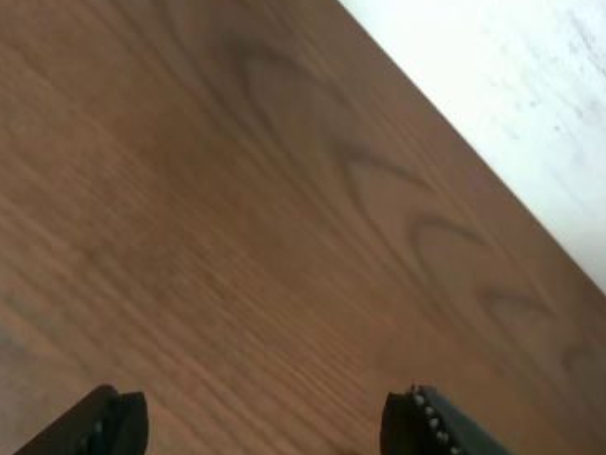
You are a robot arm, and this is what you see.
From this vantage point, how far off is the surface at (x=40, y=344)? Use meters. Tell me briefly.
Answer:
0.305 metres, roughly.
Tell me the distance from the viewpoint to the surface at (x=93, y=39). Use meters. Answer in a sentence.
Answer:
The surface at (x=93, y=39) sits about 0.335 metres away.
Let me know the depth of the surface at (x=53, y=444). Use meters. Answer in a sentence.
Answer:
It's 0.069 metres away.
